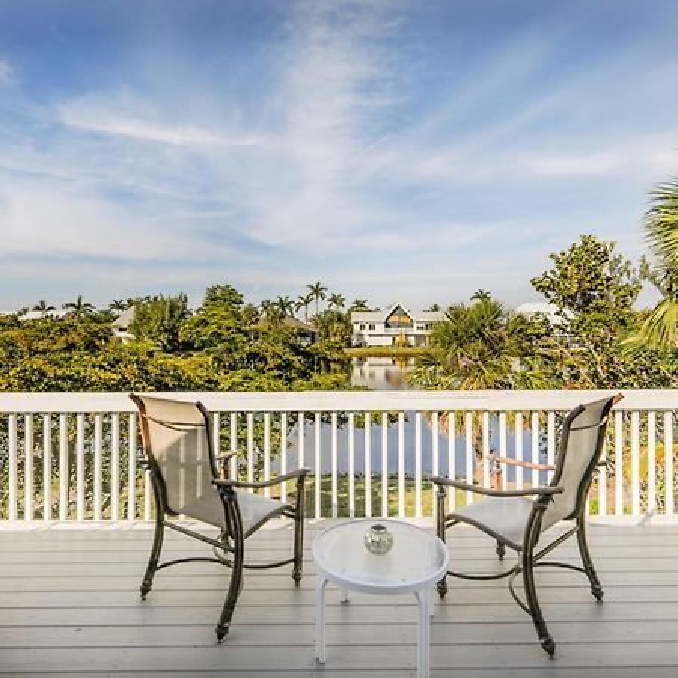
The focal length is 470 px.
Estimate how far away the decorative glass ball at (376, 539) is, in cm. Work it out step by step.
Endpoints: (377, 522), (377, 555)
True span: about 13.6 cm
Apparent span = 555 - 522 = 33 px
Distance = focal length * true span / apparent span = 470 * 13.6 / 33 = 193.7 cm
